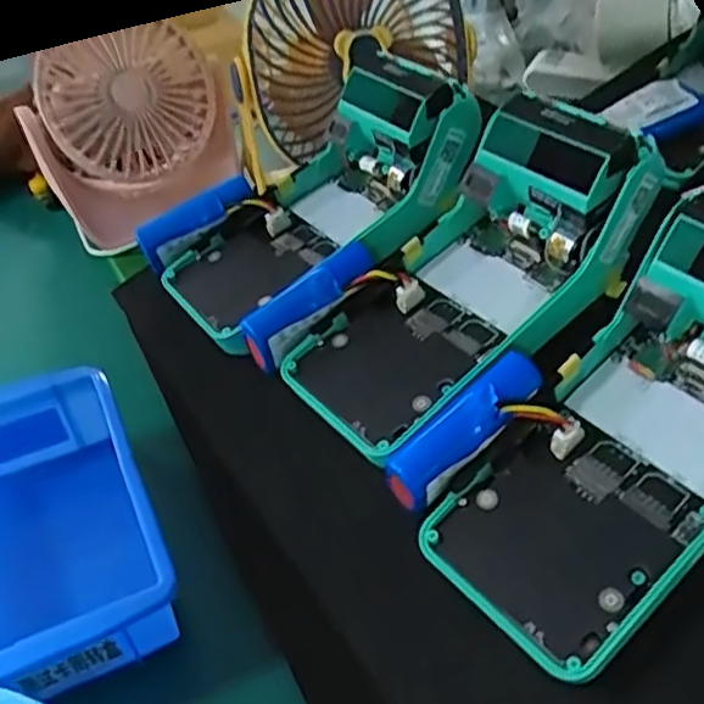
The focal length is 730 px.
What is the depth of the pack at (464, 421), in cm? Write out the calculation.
Opposite edges: (531, 359), (394, 497)
True size ~ 7.2 cm
Size in the image = sqrt((531 - 394)**2 + (497 - 359)**2) = 194 px
Distance = focal length * true size / size in the image = 730 * 7.2 / 194 = 27.1 cm
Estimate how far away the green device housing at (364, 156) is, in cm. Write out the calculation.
Opposite edges: (450, 77), (217, 344)
True size ~ 18.1 cm
Size in the image = sqrt((450 - 217)**2 + (344 - 77)**2) = 354 px
Distance = focal length * true size / size in the image = 730 * 18.1 / 354 = 37.3 cm
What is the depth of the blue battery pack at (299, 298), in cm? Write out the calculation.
Opposite edges: (363, 243), (251, 355)
True size ~ 7.2 cm
Size in the image = sqrt((363 - 251)**2 + (355 - 243)**2) = 158 px
Distance = focal length * true size / size in the image = 730 * 7.2 / 158 = 33.3 cm
